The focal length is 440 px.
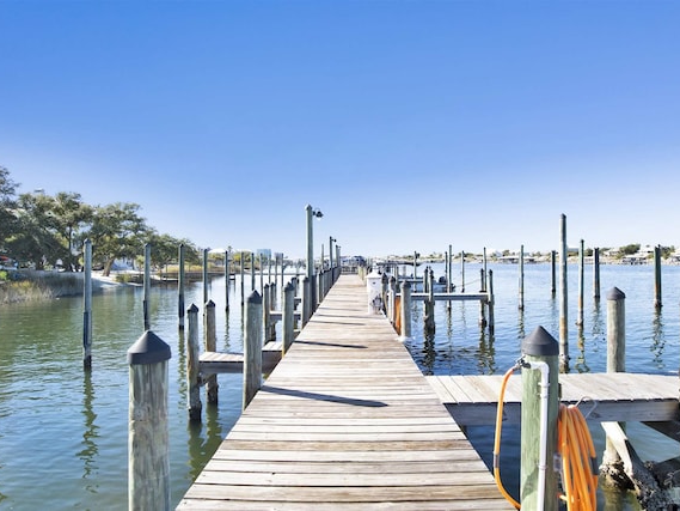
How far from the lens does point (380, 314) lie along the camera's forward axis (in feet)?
42.3

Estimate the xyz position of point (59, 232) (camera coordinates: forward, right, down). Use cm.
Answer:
(4798, -3000, -239)

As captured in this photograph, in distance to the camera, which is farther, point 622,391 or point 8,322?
point 8,322

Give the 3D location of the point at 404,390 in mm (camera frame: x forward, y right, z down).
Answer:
(5709, 838, 1751)

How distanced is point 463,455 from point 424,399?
5.26 ft

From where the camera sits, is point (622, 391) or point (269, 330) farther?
point (269, 330)

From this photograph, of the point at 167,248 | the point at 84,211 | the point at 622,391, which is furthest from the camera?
the point at 167,248

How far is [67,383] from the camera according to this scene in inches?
485

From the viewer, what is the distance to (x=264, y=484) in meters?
3.33

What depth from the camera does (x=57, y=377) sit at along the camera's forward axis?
12935mm

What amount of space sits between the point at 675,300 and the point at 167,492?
37563 millimetres

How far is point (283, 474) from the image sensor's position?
11.4 feet

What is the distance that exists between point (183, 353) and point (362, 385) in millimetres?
12629

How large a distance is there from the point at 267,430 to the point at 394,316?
9621mm

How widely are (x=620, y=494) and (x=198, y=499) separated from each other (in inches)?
249

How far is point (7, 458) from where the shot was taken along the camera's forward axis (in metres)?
7.77

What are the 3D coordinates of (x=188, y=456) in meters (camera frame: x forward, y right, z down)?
(7.89, -2.68, 3.56)

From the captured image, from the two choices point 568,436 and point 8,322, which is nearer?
point 568,436

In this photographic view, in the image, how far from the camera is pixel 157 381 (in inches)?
105

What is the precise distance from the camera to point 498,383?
20.7 ft

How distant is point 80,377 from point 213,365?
6.56 meters

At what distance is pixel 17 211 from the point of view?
40.8 metres

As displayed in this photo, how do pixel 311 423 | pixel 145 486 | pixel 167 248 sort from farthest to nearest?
1. pixel 167 248
2. pixel 311 423
3. pixel 145 486
